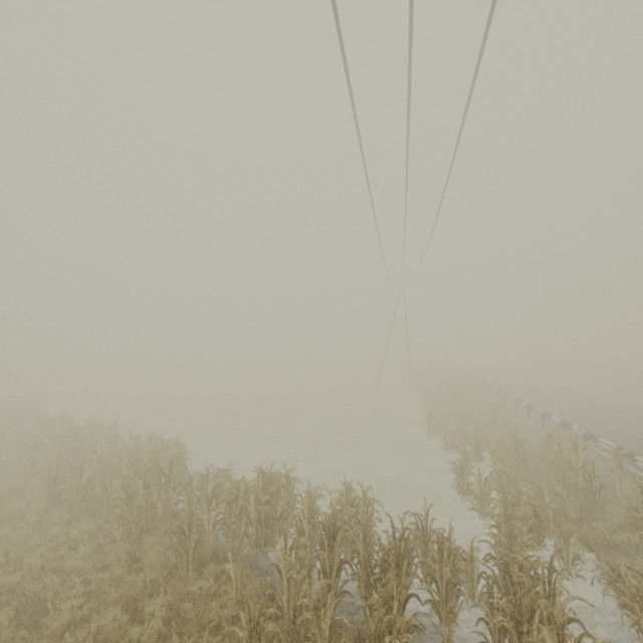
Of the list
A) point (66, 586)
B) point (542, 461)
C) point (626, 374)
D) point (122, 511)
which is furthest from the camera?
point (626, 374)

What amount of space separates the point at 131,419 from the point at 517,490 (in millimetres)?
28767

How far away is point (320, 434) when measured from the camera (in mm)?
21266

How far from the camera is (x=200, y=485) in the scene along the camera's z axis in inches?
398

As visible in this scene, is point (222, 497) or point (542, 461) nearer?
point (222, 497)

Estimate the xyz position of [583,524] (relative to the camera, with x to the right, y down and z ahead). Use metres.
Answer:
(7.23, 5.62, 8.88)

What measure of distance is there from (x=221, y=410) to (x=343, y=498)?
77.6 ft

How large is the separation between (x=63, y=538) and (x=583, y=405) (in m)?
27.2

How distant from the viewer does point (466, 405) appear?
2034 cm

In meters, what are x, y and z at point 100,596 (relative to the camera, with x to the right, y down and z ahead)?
(-4.50, 5.60, 6.55)

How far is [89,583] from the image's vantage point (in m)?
7.74

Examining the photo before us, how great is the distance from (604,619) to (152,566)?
958 centimetres

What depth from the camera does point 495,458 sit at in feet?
38.4

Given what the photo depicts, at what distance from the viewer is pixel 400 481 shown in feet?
44.9

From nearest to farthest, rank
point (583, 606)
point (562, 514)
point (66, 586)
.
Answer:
point (583, 606) → point (66, 586) → point (562, 514)

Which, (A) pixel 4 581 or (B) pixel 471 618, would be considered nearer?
(B) pixel 471 618

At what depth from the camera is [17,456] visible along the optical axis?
596 inches

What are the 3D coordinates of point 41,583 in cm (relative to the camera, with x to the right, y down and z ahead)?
(-592, 554, 680)

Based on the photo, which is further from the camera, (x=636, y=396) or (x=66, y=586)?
(x=636, y=396)
